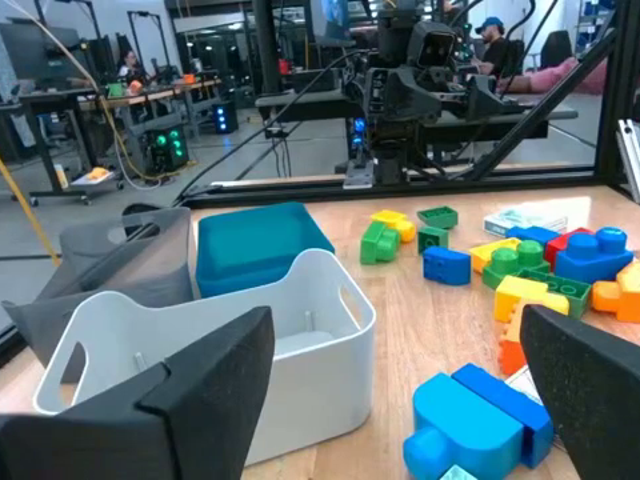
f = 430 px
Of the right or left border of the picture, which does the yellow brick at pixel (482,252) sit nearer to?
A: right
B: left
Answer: A
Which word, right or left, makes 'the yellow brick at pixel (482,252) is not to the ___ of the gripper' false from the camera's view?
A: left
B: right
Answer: B
